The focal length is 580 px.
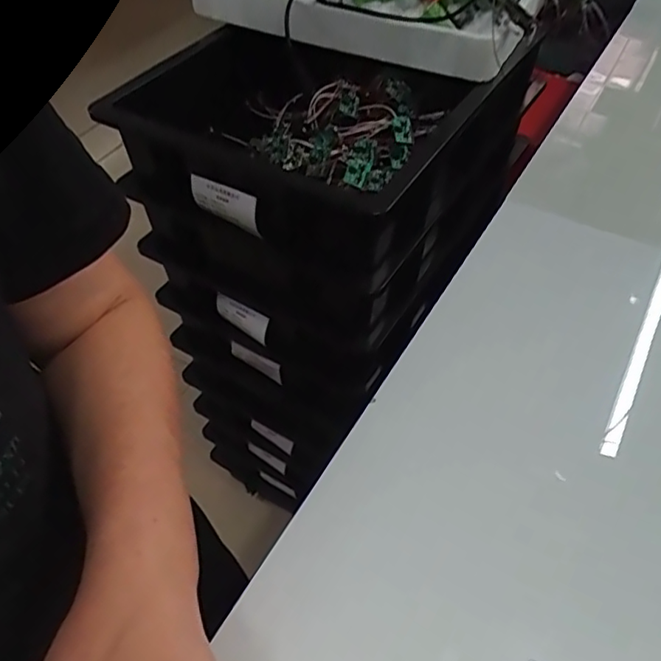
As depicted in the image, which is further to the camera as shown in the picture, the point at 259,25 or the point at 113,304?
the point at 259,25

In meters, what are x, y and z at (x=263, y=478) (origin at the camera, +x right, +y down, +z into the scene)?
(-0.113, 0.250, 0.960)

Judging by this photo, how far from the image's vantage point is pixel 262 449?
0.889 meters

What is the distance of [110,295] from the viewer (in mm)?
332

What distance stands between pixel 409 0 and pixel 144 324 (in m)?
0.488

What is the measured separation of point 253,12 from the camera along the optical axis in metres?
0.610

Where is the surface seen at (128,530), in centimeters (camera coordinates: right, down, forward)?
(-7.7, 7.7, 21.7)

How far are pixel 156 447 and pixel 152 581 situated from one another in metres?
0.078

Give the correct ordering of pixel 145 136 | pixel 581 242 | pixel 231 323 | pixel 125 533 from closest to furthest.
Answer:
pixel 125 533 < pixel 581 242 < pixel 145 136 < pixel 231 323

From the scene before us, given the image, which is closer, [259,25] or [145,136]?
[145,136]

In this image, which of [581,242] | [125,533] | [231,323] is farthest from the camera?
[231,323]

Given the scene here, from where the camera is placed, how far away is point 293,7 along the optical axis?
586mm

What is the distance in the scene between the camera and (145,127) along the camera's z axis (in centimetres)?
52.0

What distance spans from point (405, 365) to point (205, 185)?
0.298m

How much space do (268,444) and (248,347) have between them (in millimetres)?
231

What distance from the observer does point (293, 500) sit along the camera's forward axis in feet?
3.251

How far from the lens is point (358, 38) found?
57.2 centimetres

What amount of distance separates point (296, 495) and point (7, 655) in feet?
2.401

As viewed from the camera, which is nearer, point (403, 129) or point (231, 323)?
point (403, 129)

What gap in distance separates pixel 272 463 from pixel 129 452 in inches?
26.12

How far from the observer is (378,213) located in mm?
445

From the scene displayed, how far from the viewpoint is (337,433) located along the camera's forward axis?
0.706 meters

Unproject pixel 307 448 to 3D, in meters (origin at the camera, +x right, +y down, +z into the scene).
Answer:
(-0.033, 0.165, 0.794)
